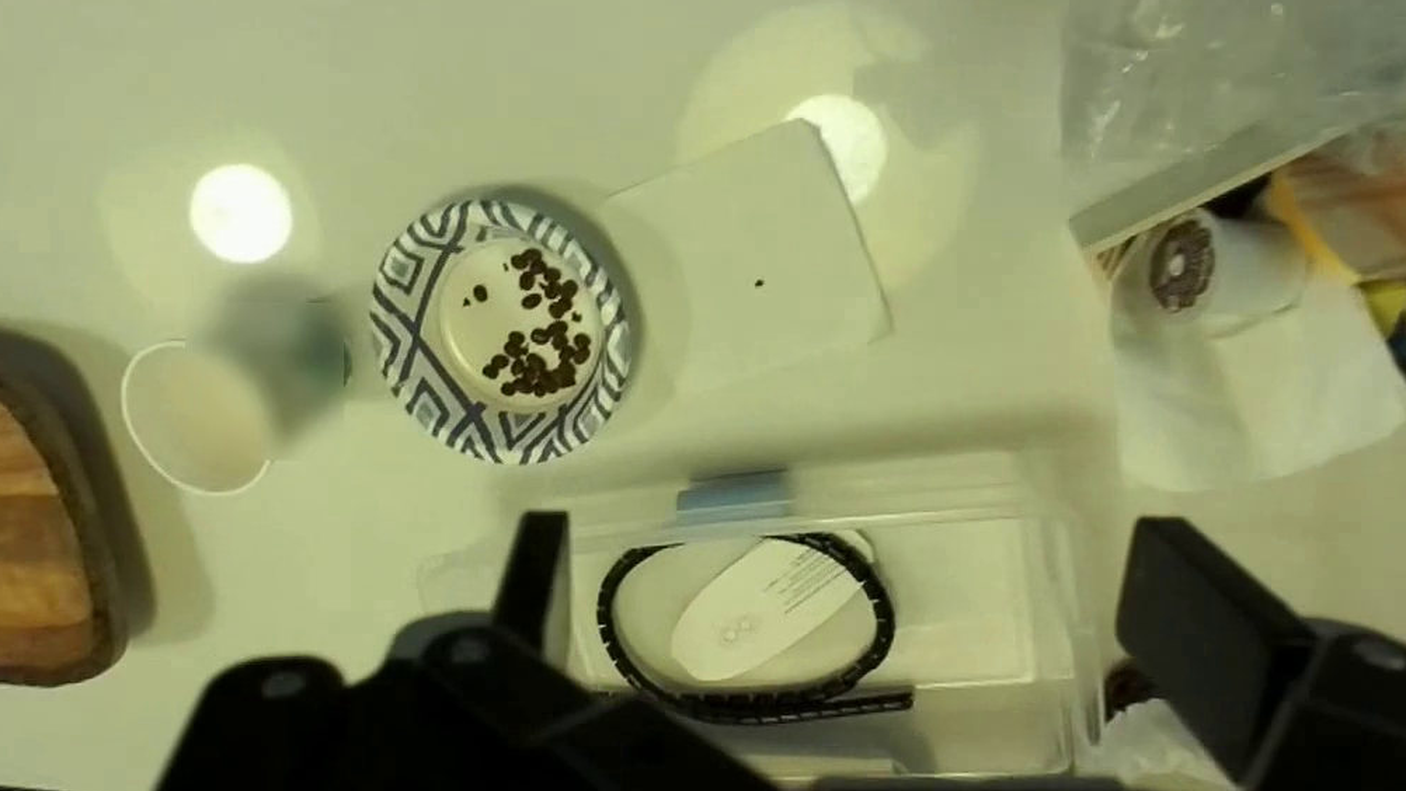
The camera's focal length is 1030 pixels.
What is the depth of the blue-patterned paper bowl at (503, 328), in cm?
55.4
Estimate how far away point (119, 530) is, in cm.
74.4
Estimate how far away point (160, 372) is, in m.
0.563
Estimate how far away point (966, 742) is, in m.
0.638
